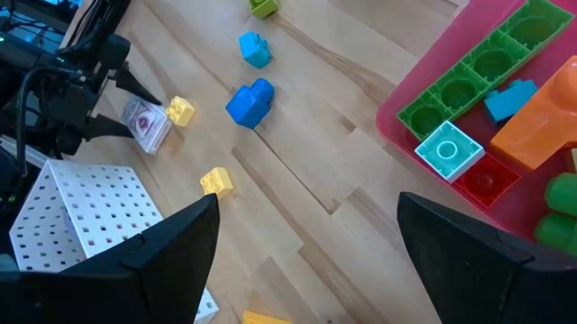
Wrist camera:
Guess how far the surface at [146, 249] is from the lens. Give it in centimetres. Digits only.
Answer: 6.5
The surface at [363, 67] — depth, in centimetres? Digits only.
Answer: 31.0
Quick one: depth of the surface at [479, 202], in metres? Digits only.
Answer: 0.230
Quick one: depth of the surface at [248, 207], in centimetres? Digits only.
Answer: 36.5
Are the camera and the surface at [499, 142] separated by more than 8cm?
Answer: yes
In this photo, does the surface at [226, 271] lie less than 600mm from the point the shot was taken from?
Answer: yes
